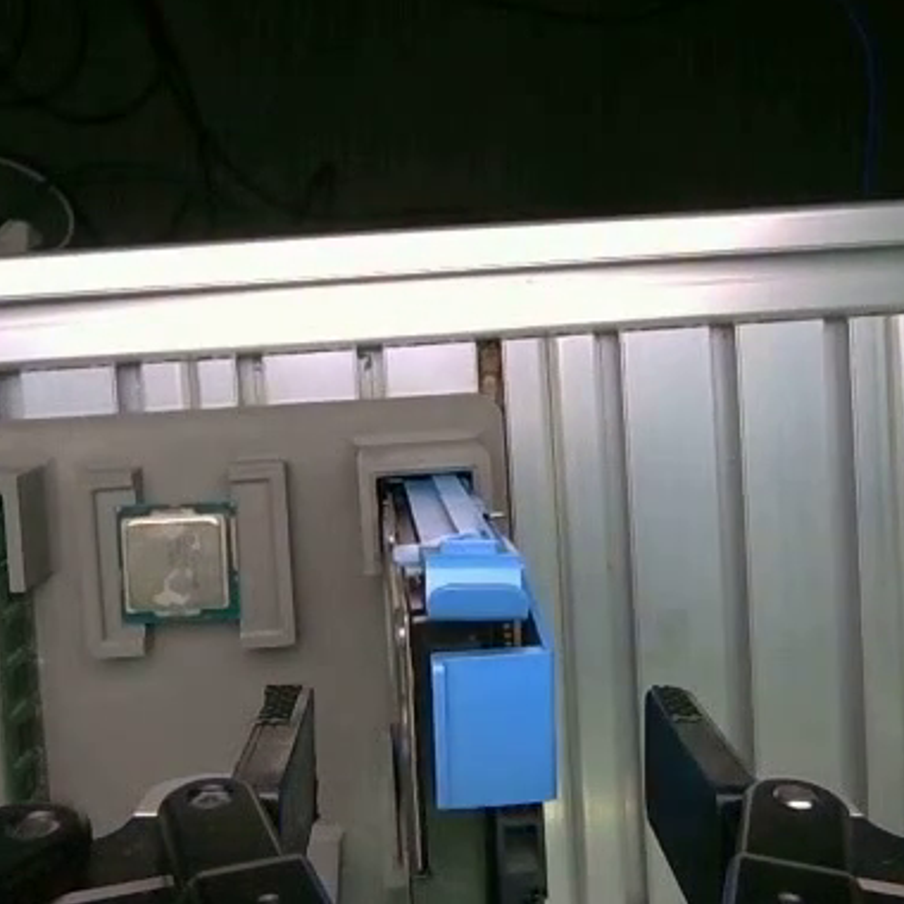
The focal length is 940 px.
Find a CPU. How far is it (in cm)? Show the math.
Position in the image: (179, 562)
Endpoints: (119, 567), (231, 560)
Apparent span = sqrt((231 - 119)**2 + (567 - 560)**2) = 112 px
Real span ~ 3.5 cm
Distance from the camera = focal length * real span / apparent span = 940 * 3.5 / 112 = 29.4 cm
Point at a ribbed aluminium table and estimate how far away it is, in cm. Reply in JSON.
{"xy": [859, 486], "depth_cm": 32.4}
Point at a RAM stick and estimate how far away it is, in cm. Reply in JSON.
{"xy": [17, 653], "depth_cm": 28.7}
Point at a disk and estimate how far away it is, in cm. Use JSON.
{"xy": [472, 631], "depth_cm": 16.0}
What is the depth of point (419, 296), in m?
0.315
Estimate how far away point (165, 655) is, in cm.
30.4
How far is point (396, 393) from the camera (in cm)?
31.3
